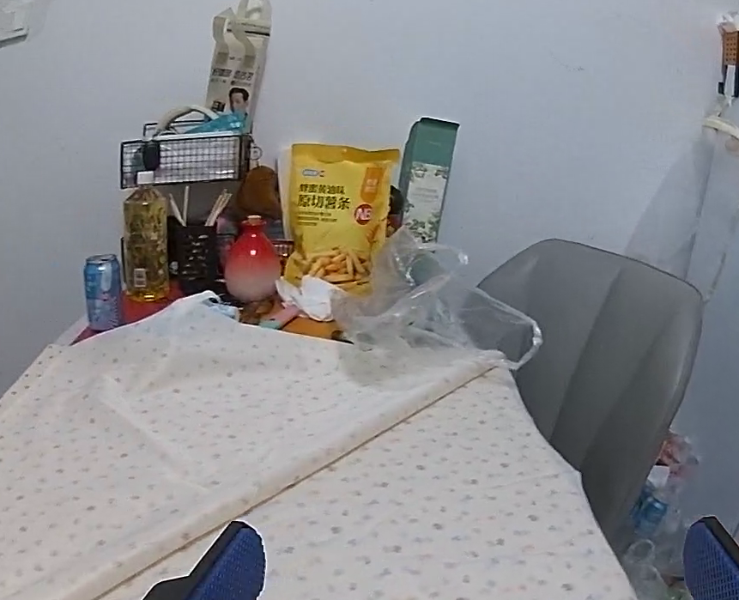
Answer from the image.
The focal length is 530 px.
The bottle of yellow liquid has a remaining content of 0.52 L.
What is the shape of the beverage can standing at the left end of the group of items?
Cylindrical
For this image, determine the depth of the yellow snack bag seen at (339, 213). Measure in millimeters. Leave out the unit.
946
which is deeper the red vase seen at (254, 260) or pixel (565, 579)
red vase seen at (254, 260)
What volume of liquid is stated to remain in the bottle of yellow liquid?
0.52 L
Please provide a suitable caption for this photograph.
A cluttered table is partly covered by a patterned cloth, with a grey chair beside it.
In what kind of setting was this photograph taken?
Indoors, against a plain pale wall
